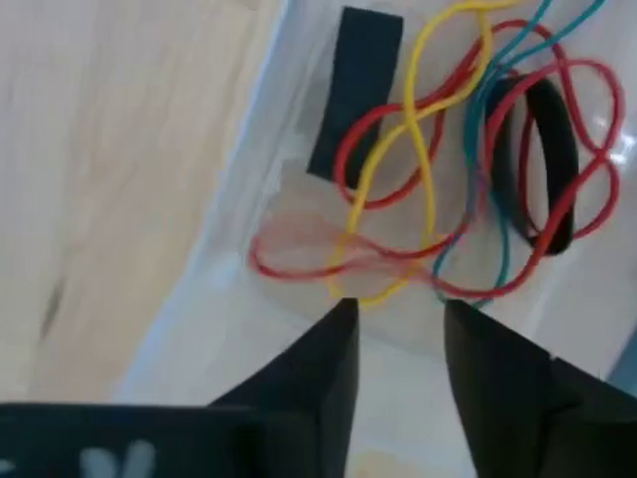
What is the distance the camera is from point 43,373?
0.17 m

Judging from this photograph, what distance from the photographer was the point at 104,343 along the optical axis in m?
0.17

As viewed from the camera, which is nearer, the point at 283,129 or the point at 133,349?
the point at 283,129

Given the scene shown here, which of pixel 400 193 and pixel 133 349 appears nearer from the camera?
pixel 400 193

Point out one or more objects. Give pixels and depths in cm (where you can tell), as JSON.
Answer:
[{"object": "red band", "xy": [305, 252]}, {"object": "bin", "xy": [235, 227], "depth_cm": 15.6}]

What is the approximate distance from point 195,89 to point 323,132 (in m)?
0.04

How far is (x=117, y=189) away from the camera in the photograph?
152mm

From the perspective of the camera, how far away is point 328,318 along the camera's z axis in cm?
9.2

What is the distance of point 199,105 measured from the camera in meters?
0.14

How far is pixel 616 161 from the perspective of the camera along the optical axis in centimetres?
15.0

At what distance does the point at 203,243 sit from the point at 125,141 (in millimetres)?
42

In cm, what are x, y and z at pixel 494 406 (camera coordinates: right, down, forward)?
(3.1, 2.9, 7.3)

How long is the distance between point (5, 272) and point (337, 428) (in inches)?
5.72

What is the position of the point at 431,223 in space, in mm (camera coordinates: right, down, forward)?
(41, -5, 151)

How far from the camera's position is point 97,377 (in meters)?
0.17

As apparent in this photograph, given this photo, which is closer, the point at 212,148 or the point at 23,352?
the point at 212,148

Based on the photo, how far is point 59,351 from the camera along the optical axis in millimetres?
168
